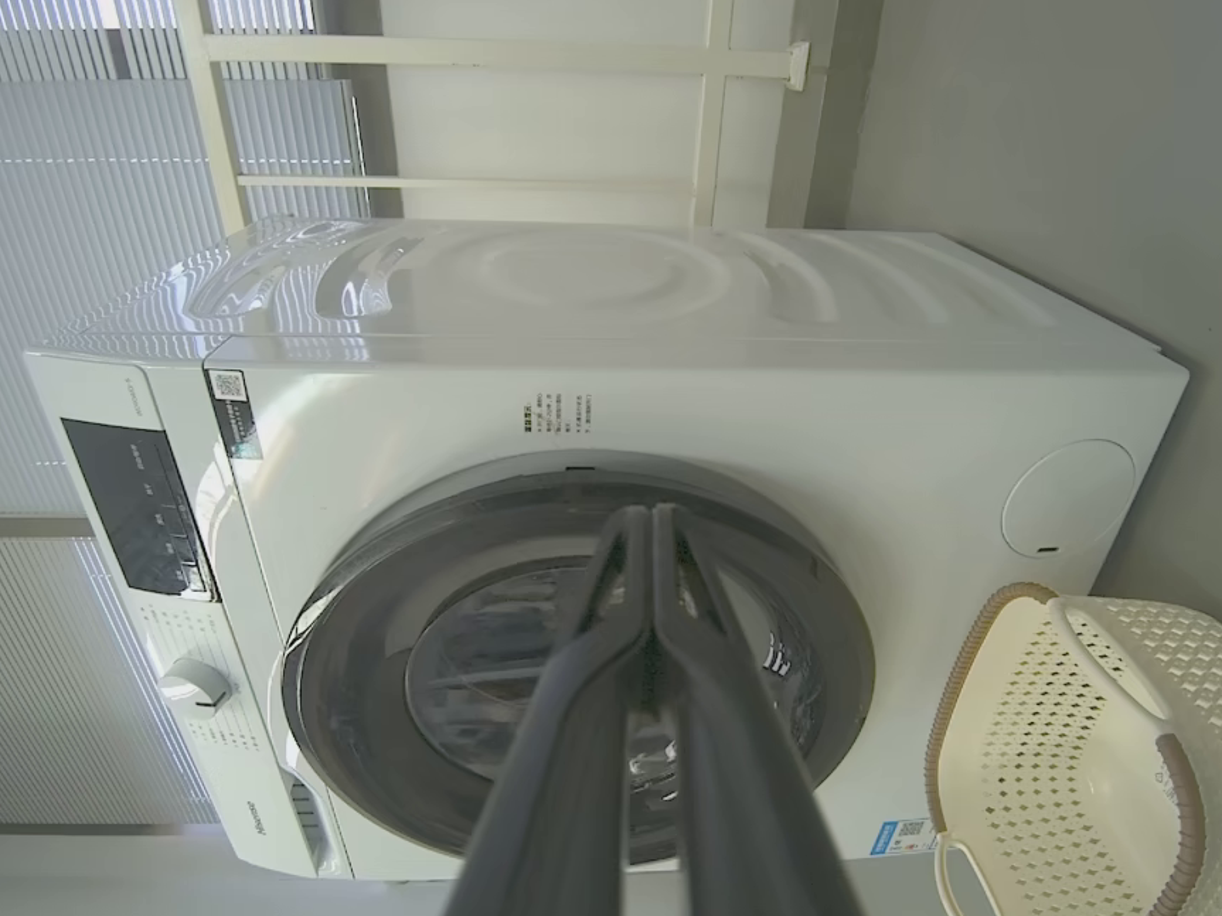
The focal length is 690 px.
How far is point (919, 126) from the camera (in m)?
0.893
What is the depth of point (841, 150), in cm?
107.2
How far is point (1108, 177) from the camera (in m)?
0.577
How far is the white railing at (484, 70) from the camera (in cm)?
97.8
